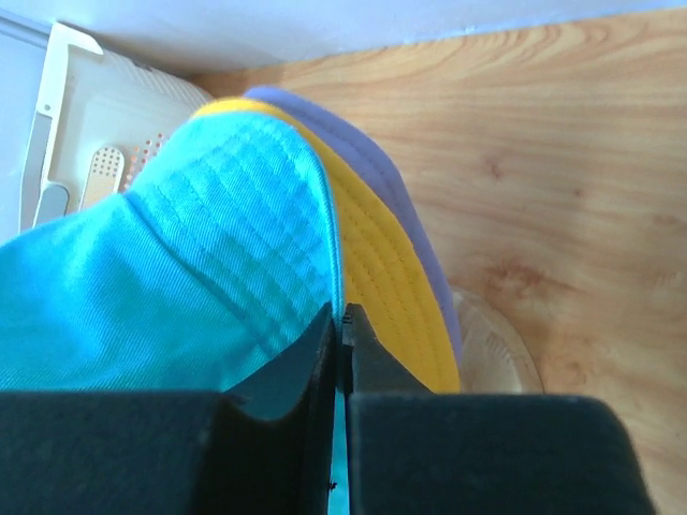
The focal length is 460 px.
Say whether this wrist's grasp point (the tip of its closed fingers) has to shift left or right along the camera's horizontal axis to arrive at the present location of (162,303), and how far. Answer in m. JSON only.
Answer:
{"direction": "left", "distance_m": 0.055}

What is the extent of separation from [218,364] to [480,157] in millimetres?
216

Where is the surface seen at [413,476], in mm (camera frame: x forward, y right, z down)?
(30, 5, 15)

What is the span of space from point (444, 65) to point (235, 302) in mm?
257

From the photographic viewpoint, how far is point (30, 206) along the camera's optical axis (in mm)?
764

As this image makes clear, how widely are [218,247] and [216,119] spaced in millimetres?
49

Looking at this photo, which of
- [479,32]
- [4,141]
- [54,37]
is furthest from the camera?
[4,141]

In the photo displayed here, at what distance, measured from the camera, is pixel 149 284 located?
0.466 ft

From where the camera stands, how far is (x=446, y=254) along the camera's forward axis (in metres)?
0.301

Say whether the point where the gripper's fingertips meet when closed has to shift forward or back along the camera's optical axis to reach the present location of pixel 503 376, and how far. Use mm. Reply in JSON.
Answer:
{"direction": "forward", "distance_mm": 101}

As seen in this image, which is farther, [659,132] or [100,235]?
[659,132]

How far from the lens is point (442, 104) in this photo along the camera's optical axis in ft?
1.055

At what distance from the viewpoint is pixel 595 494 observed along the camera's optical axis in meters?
0.029

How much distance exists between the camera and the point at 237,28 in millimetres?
448

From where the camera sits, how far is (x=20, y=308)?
5.32 inches

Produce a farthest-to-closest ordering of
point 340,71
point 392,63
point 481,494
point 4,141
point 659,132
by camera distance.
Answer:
point 4,141, point 340,71, point 392,63, point 659,132, point 481,494

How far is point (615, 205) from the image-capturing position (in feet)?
0.724

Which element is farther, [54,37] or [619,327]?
[54,37]

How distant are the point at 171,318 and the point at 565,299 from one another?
0.191 metres

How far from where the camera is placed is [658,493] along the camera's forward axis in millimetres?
191

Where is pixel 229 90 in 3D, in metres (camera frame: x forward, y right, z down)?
(0.641, -0.157, -0.231)

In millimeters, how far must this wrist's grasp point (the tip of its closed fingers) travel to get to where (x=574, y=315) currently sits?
143

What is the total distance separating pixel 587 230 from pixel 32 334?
9.33 inches

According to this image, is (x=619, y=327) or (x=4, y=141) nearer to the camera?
(x=619, y=327)

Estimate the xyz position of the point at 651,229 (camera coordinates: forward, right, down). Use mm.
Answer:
(207, 143, -13)

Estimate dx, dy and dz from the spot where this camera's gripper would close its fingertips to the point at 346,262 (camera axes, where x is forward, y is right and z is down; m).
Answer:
(0.001, 0.001, -0.017)

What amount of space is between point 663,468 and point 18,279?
0.253 meters
